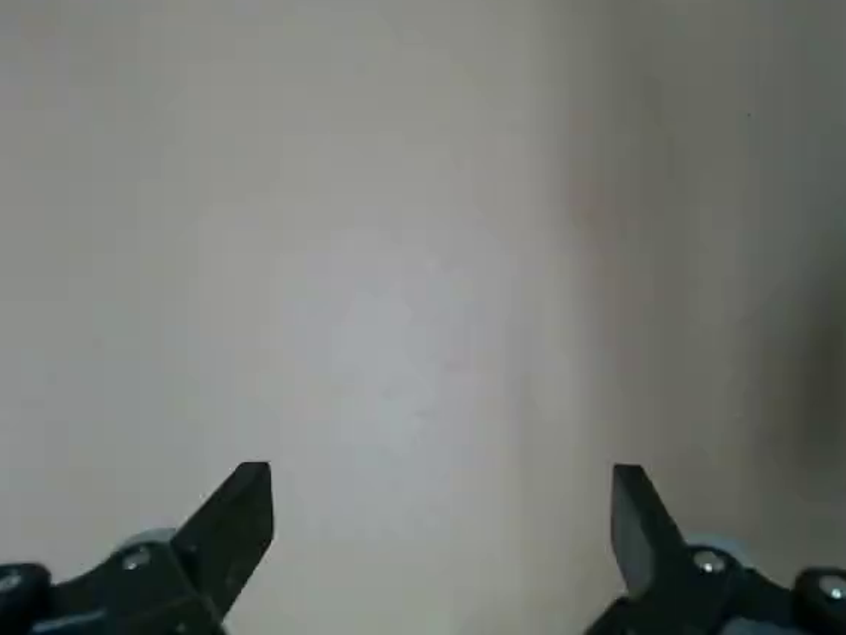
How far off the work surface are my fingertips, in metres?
Roughly 0.439 meters.
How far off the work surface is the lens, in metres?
Roughly 0.588 meters.
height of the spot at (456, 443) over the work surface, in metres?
Roughly 0.000 meters.
